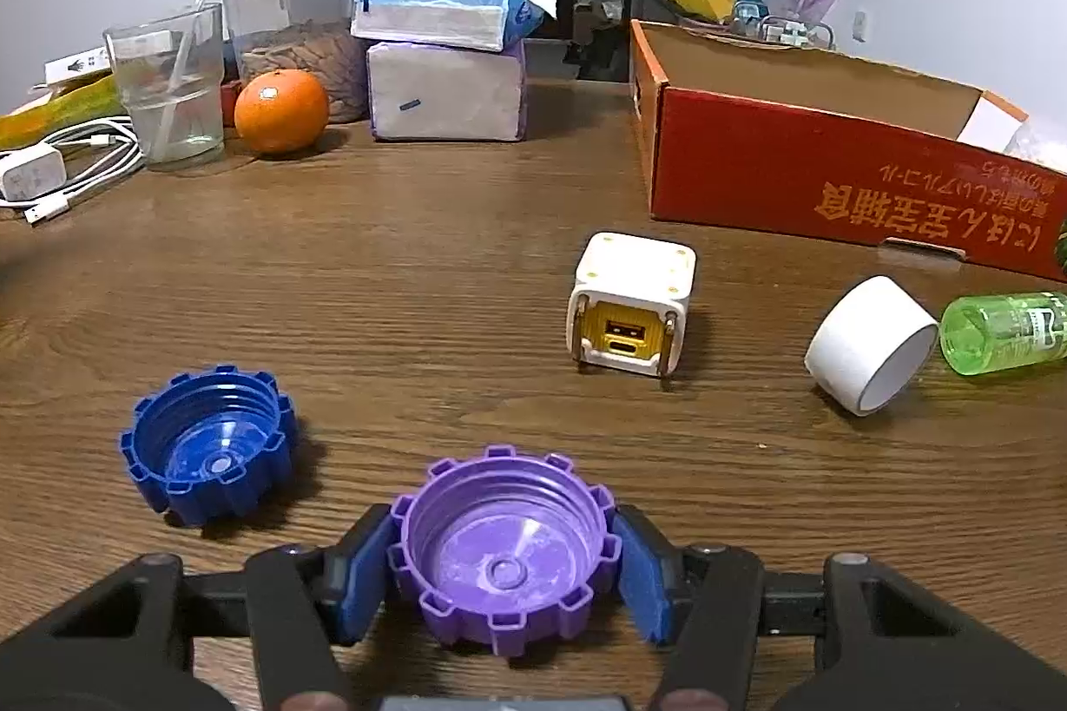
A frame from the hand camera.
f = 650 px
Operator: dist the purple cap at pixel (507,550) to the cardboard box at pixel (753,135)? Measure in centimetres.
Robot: ~23.4 centimetres
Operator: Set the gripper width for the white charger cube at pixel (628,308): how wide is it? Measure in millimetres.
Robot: ~38 millimetres
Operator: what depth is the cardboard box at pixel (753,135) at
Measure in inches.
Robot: ~11.1 inches
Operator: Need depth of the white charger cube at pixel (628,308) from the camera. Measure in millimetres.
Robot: ~214 millimetres
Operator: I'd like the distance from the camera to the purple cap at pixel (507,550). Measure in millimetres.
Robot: ~151 millimetres
